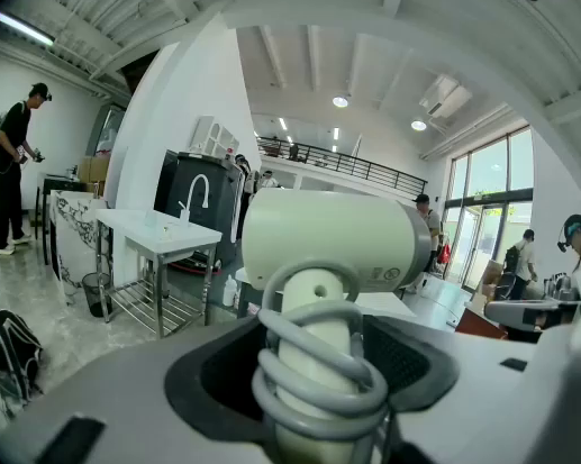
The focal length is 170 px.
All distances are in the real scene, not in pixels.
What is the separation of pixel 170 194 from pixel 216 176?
1.533 feet

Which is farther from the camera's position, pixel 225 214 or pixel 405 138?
pixel 405 138

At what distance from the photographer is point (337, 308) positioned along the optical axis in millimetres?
84

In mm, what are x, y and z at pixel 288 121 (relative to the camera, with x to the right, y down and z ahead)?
(-207, -4736, 6620)

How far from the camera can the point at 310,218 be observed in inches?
4.18

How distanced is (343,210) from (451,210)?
692.4 centimetres

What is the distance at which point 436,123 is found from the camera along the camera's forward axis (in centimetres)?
397.8

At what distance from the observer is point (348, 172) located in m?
6.40

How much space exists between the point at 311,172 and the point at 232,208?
532.9cm

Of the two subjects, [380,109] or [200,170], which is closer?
[200,170]

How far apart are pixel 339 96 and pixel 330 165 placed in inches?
106.20

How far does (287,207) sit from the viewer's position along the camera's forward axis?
111mm

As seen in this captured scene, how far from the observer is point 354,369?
0.07m

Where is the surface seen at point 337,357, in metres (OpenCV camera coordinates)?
(0.021, 0.062, 0.069)

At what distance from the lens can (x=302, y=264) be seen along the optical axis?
0.10 meters

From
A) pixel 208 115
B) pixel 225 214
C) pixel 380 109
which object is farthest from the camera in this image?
pixel 380 109

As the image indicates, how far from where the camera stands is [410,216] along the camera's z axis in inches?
4.06

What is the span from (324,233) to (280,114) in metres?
7.83

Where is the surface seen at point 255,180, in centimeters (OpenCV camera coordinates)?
(-61.3, -89.3, 289.4)

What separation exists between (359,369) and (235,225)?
185.2 cm

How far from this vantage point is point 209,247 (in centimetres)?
100.9

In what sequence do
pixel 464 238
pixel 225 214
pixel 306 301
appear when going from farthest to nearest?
pixel 464 238
pixel 225 214
pixel 306 301

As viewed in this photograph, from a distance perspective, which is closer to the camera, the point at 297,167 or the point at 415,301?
the point at 415,301
